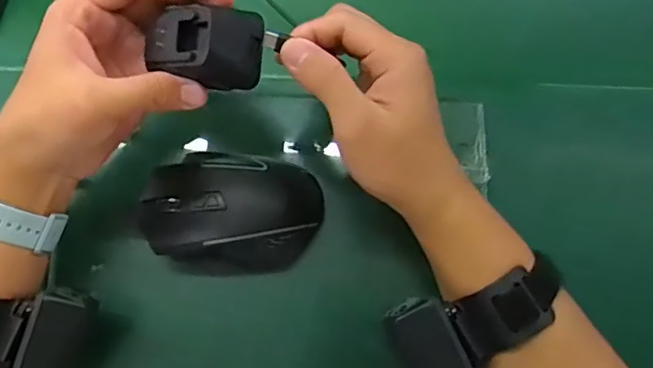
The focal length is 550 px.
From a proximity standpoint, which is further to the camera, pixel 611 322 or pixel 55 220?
pixel 611 322

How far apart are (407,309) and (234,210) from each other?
0.403ft

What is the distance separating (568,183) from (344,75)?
0.463 m

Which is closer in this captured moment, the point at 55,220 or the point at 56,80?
the point at 56,80

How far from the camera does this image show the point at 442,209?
0.311 meters

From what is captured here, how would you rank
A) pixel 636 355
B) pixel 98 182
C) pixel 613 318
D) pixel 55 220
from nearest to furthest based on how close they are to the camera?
1. pixel 55 220
2. pixel 98 182
3. pixel 636 355
4. pixel 613 318

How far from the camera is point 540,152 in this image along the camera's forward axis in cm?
71.9

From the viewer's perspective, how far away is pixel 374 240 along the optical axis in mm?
380

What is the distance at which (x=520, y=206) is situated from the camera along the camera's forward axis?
716 mm

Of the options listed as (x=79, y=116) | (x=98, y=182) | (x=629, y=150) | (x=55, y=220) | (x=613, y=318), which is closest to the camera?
(x=79, y=116)

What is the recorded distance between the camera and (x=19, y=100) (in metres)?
0.293

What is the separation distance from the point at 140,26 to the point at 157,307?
0.645ft

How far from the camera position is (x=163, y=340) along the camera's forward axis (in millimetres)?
395

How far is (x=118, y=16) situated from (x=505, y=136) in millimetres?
611

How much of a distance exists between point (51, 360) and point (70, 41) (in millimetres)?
183

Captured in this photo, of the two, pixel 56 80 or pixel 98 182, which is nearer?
pixel 56 80

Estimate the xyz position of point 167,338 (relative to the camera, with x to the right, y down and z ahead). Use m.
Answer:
(-0.114, 0.111, 0.396)

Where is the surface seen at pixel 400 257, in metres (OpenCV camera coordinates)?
(0.050, 0.049, 0.369)

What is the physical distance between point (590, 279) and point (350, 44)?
1.275 ft

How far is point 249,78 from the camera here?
30.5cm

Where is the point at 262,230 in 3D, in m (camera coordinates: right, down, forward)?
(-0.041, 0.030, 0.348)

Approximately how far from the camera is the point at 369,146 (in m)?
0.299

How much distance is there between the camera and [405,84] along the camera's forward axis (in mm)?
293
